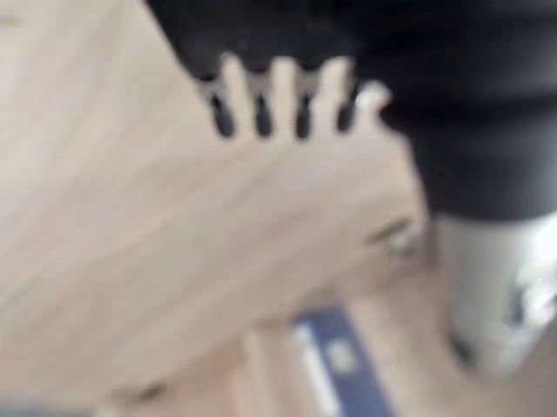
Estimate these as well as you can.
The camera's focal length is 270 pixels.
Seen from the camera, of point <488, 285> and point <124, 83> the further one is point <124, 83>.
Seen from the camera, of point <446, 93> and point <203, 89> the further one is point <203, 89>.
Seen from the camera, of point <514, 331> and point <535, 174> the further one is point <514, 331>.
The range from the camera to point <482, 88> is 0.068 metres.
The distance of point <488, 285> from point <535, 174> is about 0.060 metres.
The estimated distance from point <514, 331> to point <482, 88> is 0.130 metres.
